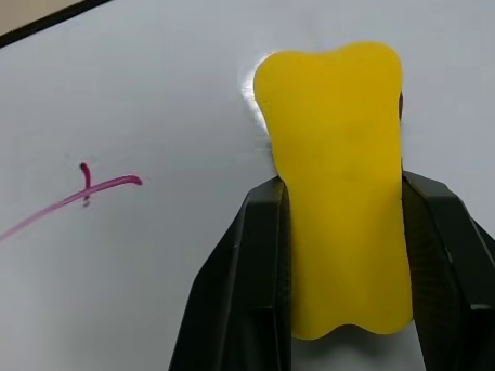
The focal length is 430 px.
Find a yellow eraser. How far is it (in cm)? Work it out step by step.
Location: (329, 104)
Endpoints: (326, 53), (345, 323)
Size in pixels = sqrt((345 - 326)^2 + (323 - 53)^2) = 271 px
True size ≈ 6.1 cm
Depth = focal length * true size / size in pixels = 430 * 6.1 / 271 = 9.7 cm
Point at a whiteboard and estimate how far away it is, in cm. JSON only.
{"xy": [134, 88], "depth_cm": 13.8}
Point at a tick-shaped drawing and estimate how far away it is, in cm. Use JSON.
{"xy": [91, 189], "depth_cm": 12.7}
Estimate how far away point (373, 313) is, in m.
0.09
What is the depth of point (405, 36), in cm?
14.3
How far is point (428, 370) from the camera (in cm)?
7.7
